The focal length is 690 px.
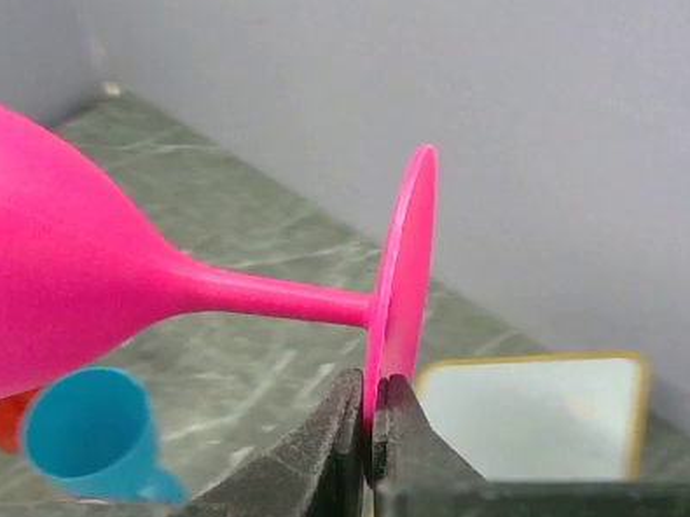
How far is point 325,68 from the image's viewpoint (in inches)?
26.75

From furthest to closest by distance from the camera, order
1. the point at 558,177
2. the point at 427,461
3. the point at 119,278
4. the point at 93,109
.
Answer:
the point at 93,109
the point at 558,177
the point at 119,278
the point at 427,461

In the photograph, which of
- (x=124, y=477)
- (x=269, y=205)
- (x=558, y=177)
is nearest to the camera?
(x=124, y=477)

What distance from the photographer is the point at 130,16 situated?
0.86 metres

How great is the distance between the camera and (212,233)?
0.81 m

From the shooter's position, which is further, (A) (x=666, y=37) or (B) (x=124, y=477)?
(B) (x=124, y=477)

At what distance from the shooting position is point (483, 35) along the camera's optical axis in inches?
20.99

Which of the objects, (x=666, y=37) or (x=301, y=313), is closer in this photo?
(x=301, y=313)

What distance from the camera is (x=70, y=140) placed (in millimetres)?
905

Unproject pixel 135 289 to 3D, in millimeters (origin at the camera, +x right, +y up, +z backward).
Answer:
(-46, -7, -156)

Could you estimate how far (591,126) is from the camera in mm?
512

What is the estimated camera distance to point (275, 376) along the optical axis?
68.2 cm

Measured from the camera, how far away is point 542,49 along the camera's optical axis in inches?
19.84

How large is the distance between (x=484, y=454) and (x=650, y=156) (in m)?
0.27

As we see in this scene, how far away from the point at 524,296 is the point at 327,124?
270 millimetres

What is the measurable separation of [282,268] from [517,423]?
0.33m

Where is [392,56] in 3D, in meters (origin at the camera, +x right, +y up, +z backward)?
(0.042, 0.176, -0.611)

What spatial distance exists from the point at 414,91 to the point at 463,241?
0.531 ft

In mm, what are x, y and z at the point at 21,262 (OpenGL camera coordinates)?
(-66, -1, -146)

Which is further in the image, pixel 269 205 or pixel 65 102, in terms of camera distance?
pixel 65 102

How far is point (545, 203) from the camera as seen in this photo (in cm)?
58.9

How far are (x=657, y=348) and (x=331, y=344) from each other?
316mm

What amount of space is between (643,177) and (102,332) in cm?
45.3
